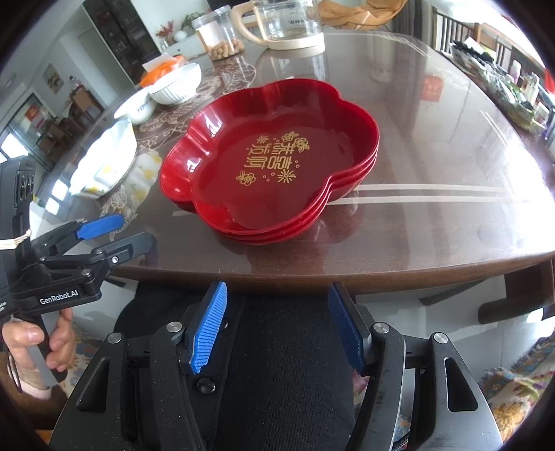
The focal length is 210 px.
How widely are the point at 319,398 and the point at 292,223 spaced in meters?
0.140

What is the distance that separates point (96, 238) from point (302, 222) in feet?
1.010

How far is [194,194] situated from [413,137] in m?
0.237

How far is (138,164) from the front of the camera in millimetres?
285

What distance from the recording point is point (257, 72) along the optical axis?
331 millimetres

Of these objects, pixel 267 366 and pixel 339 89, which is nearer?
pixel 267 366

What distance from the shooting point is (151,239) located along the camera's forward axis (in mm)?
153

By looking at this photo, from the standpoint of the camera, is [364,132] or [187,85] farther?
[187,85]

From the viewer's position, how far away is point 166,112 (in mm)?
350

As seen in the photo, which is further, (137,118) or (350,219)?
(137,118)

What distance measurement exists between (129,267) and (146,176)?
137 millimetres

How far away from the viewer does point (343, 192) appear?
0.459 ft

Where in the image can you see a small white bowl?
(135, 103)

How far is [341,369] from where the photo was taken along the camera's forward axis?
141 millimetres

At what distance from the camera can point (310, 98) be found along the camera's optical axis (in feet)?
0.617

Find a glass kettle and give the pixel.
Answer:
[287, 24]

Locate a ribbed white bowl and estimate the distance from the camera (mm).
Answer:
(177, 85), 289 mm

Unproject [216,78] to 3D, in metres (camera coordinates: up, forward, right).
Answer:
(0.326, 0.366, -0.126)

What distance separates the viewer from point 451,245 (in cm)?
13.2

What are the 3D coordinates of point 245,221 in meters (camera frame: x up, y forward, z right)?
(0.006, 0.162, -0.022)
